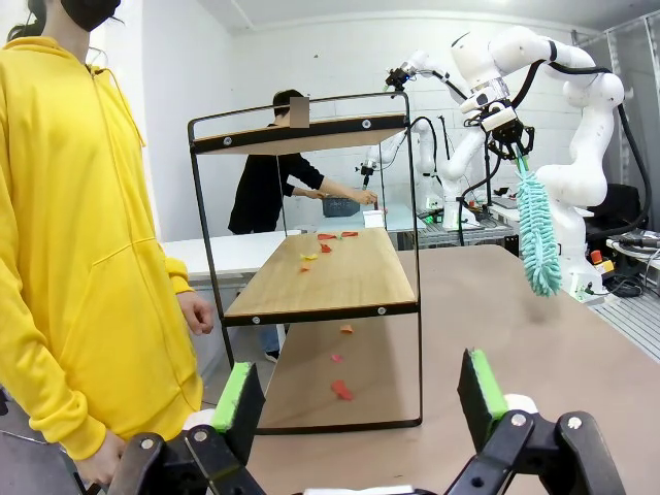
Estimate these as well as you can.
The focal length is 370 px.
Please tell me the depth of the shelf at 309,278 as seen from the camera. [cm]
46.2 centimetres.
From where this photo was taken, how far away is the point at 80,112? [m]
I'd estimate 0.387 metres.
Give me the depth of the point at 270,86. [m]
Roughly 3.458 metres.
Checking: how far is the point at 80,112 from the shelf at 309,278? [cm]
Close to 37.7 centimetres.
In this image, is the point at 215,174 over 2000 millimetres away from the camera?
Yes.
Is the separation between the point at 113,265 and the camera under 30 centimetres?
No.
